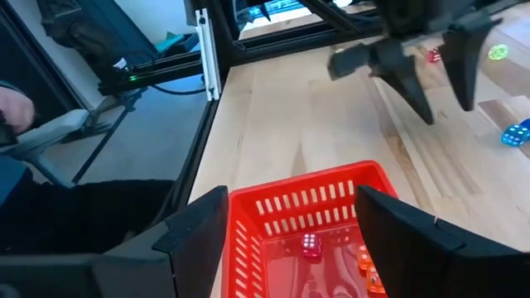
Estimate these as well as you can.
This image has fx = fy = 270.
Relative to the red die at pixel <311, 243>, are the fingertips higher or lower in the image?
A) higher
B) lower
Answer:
A)
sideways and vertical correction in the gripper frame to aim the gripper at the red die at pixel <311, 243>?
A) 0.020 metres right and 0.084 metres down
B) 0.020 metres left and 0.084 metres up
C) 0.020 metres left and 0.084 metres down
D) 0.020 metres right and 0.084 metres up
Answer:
A)
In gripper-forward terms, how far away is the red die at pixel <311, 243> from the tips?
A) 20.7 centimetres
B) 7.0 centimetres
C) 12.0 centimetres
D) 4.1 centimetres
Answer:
B)
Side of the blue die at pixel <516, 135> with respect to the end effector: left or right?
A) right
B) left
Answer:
A)
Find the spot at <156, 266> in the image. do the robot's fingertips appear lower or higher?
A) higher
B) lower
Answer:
A)
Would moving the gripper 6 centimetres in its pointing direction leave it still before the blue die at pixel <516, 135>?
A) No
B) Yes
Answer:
B)
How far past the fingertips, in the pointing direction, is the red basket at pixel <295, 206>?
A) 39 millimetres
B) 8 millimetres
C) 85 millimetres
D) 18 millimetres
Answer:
C)
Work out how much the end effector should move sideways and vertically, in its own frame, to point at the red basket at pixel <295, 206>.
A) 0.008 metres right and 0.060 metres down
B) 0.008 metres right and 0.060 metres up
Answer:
A)
